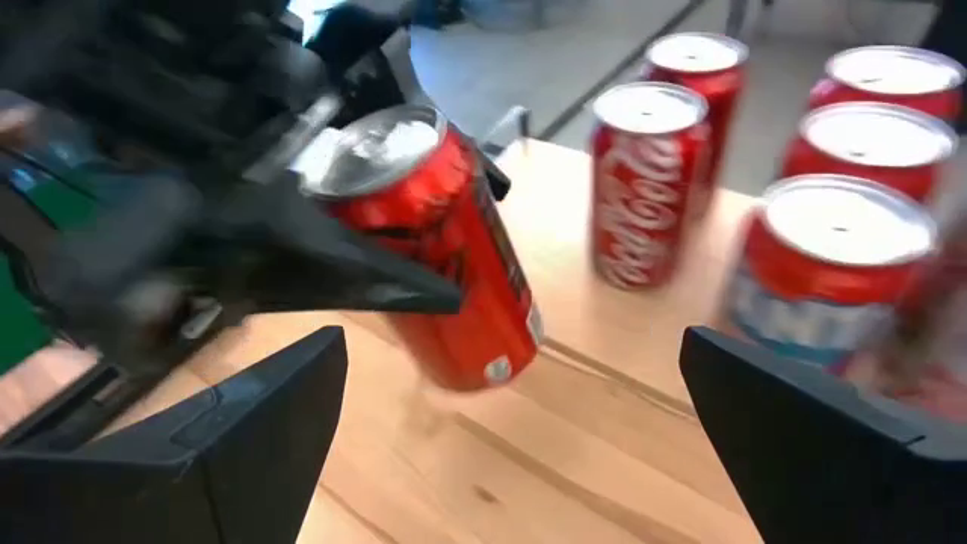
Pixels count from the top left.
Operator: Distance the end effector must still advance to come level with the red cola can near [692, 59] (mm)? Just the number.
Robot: 238
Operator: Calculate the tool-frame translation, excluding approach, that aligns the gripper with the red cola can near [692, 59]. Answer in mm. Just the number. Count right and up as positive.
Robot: (+120, +71)
